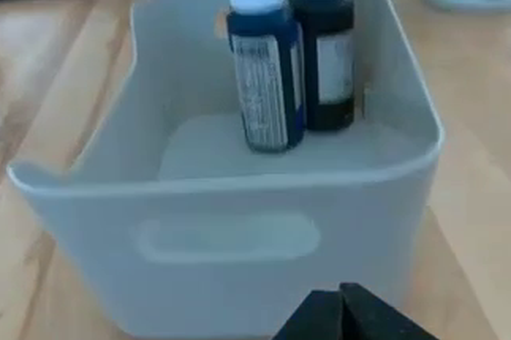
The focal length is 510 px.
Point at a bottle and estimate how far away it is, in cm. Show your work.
Pixel: (260, 21)
Opposite edges: (231, 44), (297, 34)
Apparent size = √((297 - 231)² + (44 - 34)²) = 67 px
Actual size ≈ 3.4 cm
Depth = focal length · actual size / apparent size = 510 · 3.4 / 67 = 25.9 cm
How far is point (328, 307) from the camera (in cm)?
9.2
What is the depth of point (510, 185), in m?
0.26
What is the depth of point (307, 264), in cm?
17.0
